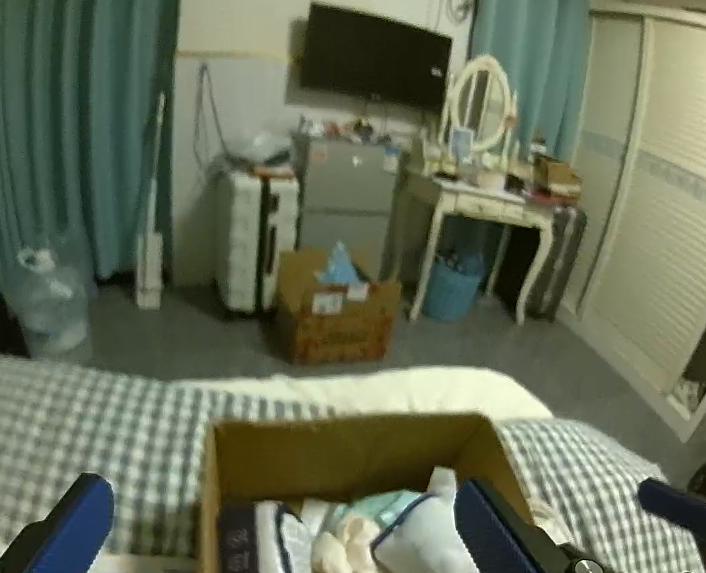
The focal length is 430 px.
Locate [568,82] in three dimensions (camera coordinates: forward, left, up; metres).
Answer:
(2.184, -1.362, 1.296)

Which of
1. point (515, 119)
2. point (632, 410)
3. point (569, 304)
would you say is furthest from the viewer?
point (569, 304)

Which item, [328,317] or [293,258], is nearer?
[328,317]

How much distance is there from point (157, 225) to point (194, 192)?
0.802 feet

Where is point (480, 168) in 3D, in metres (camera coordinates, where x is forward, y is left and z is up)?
(2.058, -0.654, 0.612)

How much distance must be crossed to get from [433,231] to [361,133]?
1.748ft

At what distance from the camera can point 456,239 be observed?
2.334 metres

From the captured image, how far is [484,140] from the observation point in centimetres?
217.2

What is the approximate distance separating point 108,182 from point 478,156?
1851 mm

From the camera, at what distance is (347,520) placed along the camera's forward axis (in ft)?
0.843

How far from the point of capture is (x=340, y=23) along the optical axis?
5.593ft

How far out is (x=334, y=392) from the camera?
1.783ft

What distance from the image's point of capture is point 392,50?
6.018ft

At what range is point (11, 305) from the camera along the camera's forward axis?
46.65 inches

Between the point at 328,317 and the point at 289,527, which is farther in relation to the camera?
the point at 328,317

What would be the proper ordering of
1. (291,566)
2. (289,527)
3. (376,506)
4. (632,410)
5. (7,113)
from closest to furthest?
(291,566) → (289,527) → (376,506) → (7,113) → (632,410)

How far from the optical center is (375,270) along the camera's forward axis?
6.510ft

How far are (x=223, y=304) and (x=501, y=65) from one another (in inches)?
77.40

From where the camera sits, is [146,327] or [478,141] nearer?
[146,327]

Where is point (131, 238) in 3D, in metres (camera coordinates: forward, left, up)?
(1.920, 1.085, 0.272)

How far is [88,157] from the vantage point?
5.455 ft

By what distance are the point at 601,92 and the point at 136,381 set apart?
2.797 m

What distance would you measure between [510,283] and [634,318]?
30.62 inches
